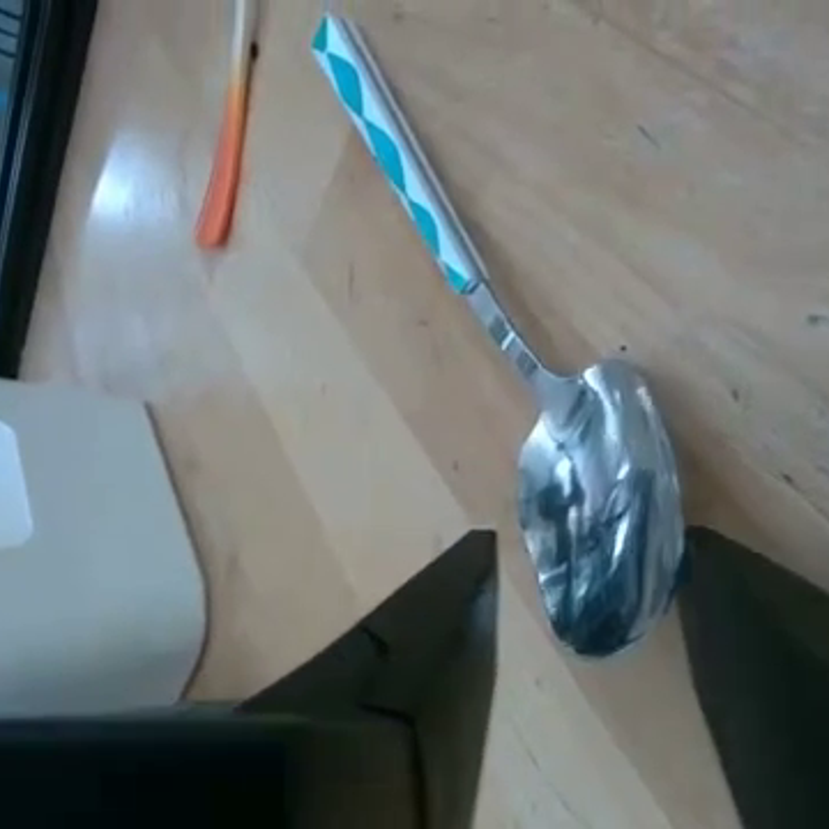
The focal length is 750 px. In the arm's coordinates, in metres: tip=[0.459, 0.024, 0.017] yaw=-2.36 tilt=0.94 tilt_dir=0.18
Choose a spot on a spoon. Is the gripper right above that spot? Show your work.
Spoon: at (597, 507)
Where the gripper would land: (579, 552)
Error right in the picture: about 0.002 m
Error up in the picture: about 0.006 m
Picture right, in the arm's axes = (cos(yaw), sin(yaw)) = (cos(-2.36), sin(-2.36)) = (-0.710, -0.704)
Picture up, in the arm's axes = (-sin(yaw), cos(yaw)) = (0.704, -0.710)
Move = error right * picture right + error up * picture up = 0.002 * (-0.710, -0.704) + 0.006 * (0.704, -0.710) = (0.003, -0.006) m
Target = tip + move = (0.459, 0.024) + (0.003, -0.006) = (0.462, 0.018) m
Length of the move = sqrt(0.003^2 + (-0.006)^2) = 0.007 m
Lined up (within 0.02 m)? 0.007 < 0.02, so yes
